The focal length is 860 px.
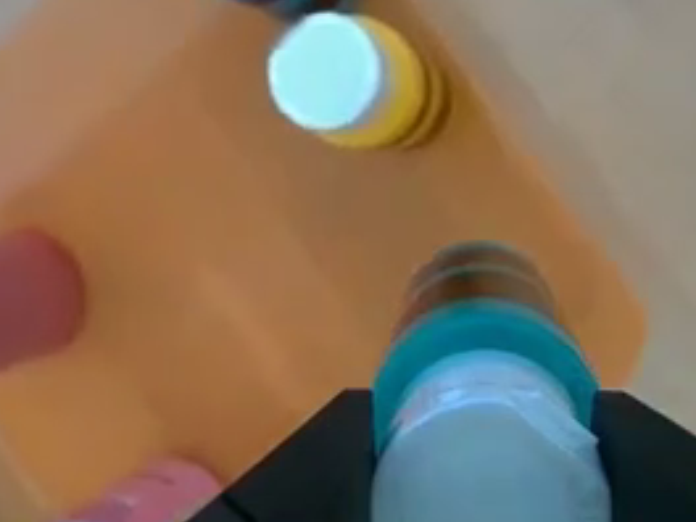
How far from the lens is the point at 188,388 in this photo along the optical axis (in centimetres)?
33.0

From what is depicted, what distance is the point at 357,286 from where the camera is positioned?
12.10 inches

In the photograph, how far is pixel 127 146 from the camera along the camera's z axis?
0.327m

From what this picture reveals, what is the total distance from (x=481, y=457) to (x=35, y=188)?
0.286 m

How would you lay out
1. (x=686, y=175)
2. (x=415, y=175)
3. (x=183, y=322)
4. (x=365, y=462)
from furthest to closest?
(x=183, y=322)
(x=415, y=175)
(x=686, y=175)
(x=365, y=462)

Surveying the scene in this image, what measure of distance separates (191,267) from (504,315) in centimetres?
22.5

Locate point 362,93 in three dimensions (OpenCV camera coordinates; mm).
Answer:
(4, -38, 197)

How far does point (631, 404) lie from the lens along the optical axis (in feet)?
0.326

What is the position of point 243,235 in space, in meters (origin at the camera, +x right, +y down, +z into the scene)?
(-0.038, -0.009, 0.318)

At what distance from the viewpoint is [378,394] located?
0.371 feet

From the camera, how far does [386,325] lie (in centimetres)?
30.6

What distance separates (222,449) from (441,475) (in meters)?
0.249

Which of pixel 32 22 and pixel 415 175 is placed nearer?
pixel 415 175

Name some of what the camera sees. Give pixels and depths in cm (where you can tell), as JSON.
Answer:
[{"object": "yellow bottle", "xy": [349, 83], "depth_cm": 19.7}, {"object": "teal band", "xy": [470, 328]}, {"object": "translucent orange tray", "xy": [180, 299], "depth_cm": 32.7}, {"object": "small bottle", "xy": [486, 507], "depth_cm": 9.2}]

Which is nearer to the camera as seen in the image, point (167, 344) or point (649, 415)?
point (649, 415)

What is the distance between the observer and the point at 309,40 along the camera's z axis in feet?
0.649

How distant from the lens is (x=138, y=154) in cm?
32.6

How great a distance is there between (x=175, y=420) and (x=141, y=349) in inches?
1.20
